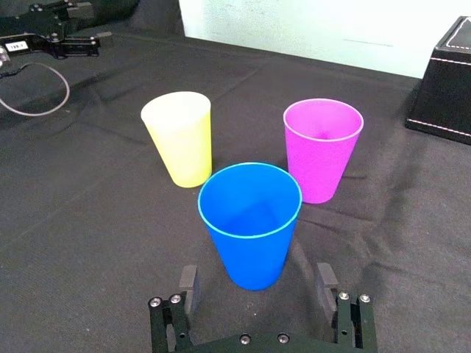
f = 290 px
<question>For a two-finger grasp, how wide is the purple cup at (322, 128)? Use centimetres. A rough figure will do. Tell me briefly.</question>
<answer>The span of the purple cup at (322, 128) from edge to edge is 5 centimetres.</answer>
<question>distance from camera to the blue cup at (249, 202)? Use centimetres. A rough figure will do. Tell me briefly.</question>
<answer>In this image, the depth of the blue cup at (249, 202) is roughly 22 centimetres.</answer>
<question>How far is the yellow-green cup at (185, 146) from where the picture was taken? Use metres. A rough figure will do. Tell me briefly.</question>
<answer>Measured from the camera, the yellow-green cup at (185, 146) is 0.26 metres away.</answer>
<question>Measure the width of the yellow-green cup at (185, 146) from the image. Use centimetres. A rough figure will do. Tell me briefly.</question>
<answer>Width-wise, the yellow-green cup at (185, 146) comes in at 5 centimetres.</answer>
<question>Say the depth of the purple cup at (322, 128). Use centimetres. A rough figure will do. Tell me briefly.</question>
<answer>Measured from the camera, the purple cup at (322, 128) is 28 centimetres away.</answer>
